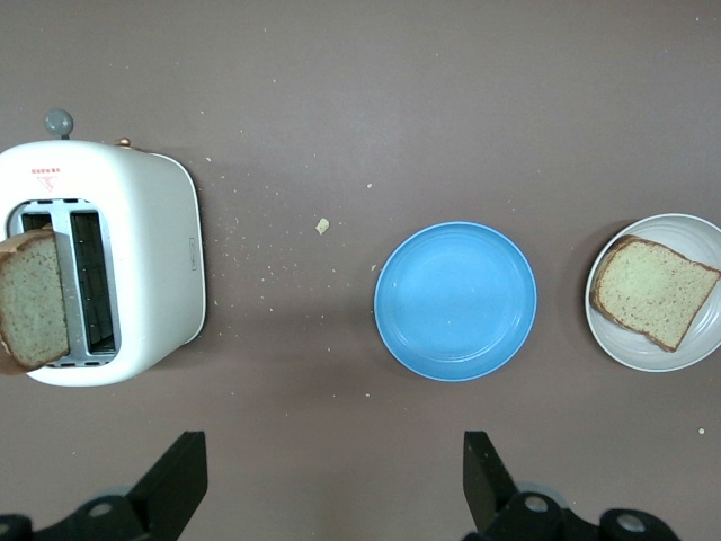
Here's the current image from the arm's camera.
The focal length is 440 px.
Query: A vertical line starts at the photo's centre and slides sideways. To reach a side edge without ever crossing the white rounded toaster, which way should it slide, left or right?
(a) left
(b) right
Result: b
Query: If a pan meant to centre the white rounded toaster went the right way but far too far, which edge of the view would the white rounded toaster drift toward, right or left?
(a) right
(b) left
Result: a
